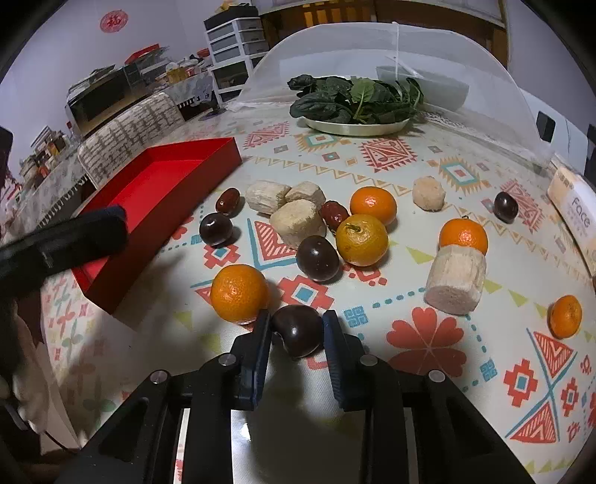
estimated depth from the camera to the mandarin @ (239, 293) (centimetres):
11.9
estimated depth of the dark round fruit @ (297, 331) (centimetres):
11.1
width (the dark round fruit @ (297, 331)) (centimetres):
2.4
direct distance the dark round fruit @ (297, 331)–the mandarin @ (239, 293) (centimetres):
3.7
